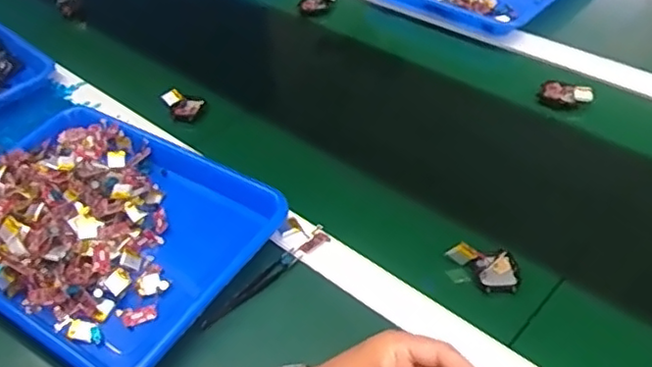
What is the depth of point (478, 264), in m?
0.57
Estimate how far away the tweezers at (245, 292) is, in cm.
58.8
